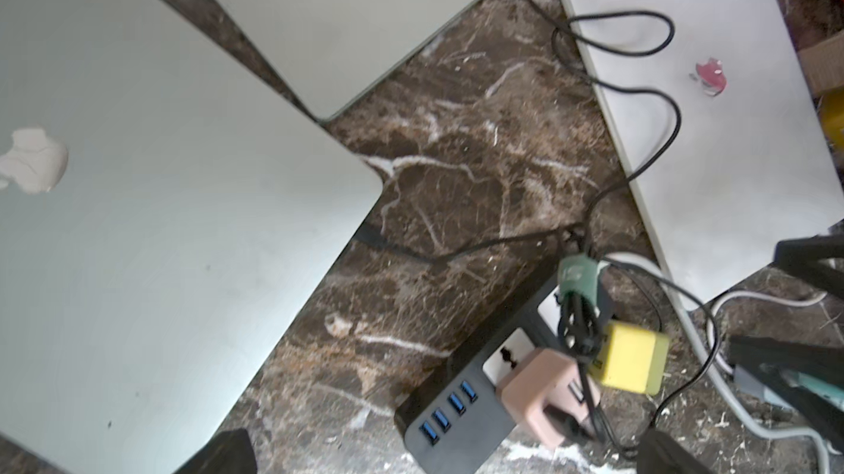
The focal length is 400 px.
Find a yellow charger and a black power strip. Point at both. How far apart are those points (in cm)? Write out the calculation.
Yellow charger: at (626, 366), depth ≈ 27.0 cm
Black power strip: at (452, 417), depth ≈ 23.4 cm
Offset across the image ≈ 12.0 cm
Depth offset = 27.0 - 23.4 = 3.6 cm
Straight-line distance = sqrt(offset across the image^2 + depth offset^2) = sqrt(12.0^2 + 3.6^2) = 12.5 cm
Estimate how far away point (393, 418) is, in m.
0.254
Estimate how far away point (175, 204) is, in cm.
22.2
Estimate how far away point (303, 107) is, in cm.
25.0
